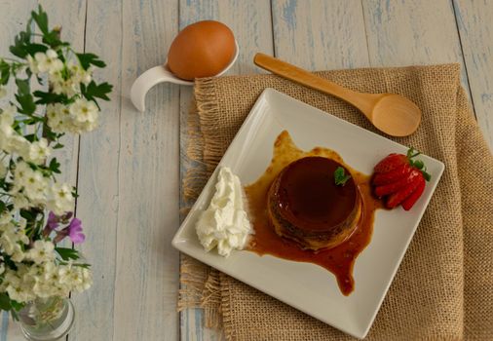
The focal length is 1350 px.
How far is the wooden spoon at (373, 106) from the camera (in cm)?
104.9
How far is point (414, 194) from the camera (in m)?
1.007
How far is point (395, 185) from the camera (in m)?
1.005
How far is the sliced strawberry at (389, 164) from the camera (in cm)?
101.7
